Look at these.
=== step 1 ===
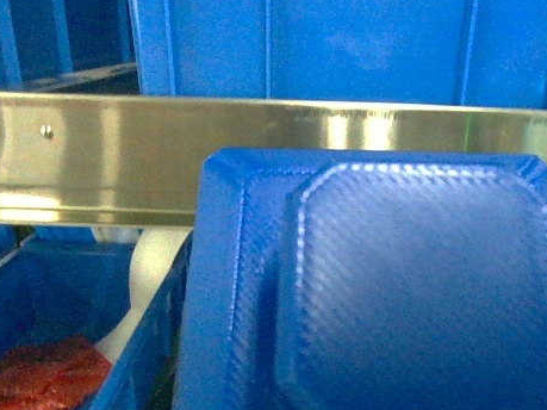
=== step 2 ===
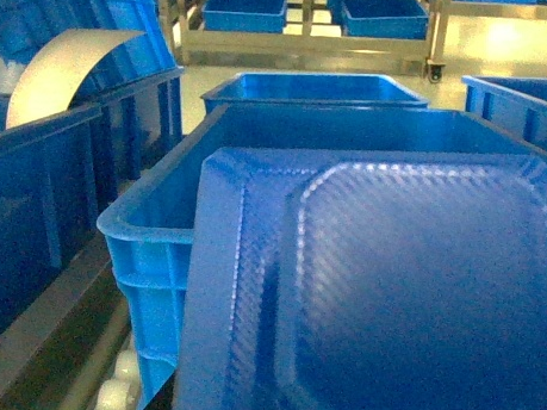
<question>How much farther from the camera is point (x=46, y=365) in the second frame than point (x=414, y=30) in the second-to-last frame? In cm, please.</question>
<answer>6.1 cm</answer>
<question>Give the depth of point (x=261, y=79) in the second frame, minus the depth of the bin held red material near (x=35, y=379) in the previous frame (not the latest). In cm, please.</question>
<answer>25.7 cm</answer>
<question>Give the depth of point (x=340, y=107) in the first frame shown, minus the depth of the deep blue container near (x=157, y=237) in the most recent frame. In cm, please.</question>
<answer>8.6 cm</answer>
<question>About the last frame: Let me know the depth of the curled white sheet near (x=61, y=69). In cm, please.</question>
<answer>~56.8 cm</answer>
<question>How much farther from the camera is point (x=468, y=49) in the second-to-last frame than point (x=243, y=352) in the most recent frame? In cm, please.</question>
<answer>25.3 cm</answer>
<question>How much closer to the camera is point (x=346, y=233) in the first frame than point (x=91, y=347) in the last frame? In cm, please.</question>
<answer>38.2 cm</answer>
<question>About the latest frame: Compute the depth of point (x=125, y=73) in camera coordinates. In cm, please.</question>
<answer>~74.5 cm</answer>
